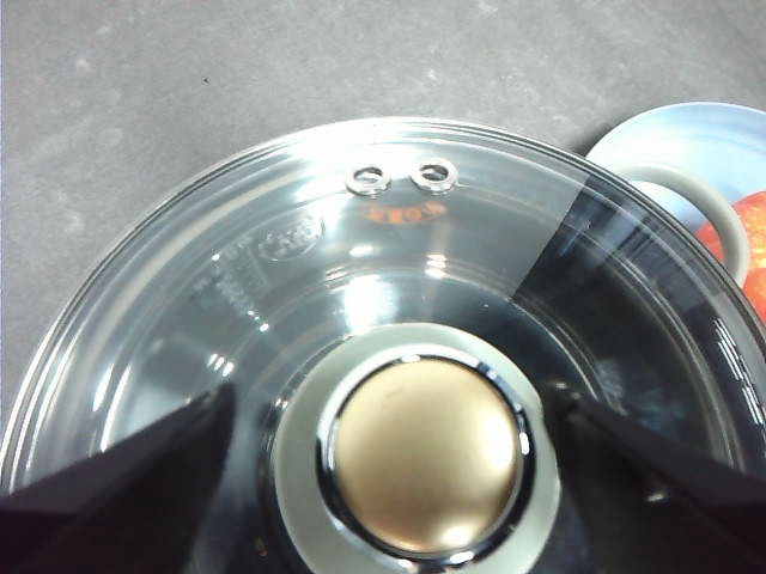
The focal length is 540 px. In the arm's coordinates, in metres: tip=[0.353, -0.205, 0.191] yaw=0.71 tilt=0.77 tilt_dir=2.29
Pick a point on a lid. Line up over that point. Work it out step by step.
Lid: pixel (352, 256)
Where the gripper would land: (391, 397)
Offset right in the image ~ -0.016 m
Offset up in the image ~ 0.069 m
Image right, in the arm's axes = (cos(yaw), sin(yaw)) = (cos(0.71), sin(0.71)) = (0.758, 0.652)
Image up, in the arm's axes = (-sin(yaw), cos(yaw)) = (-0.652, 0.758)
Move = offset right * image right + offset up * image up = -0.016 * (0.758, 0.652) + 0.069 * (-0.652, 0.758) = (-0.057, 0.042) m
Target = tip + move = (0.353, -0.205) + (-0.057, 0.042) = (0.296, -0.163) m
Distance to move = sqrt((-0.057)**2 + 0.042**2) = 0.071 m
Lined up already (within 0.02 m)? 0.071 >= 0.02, so no
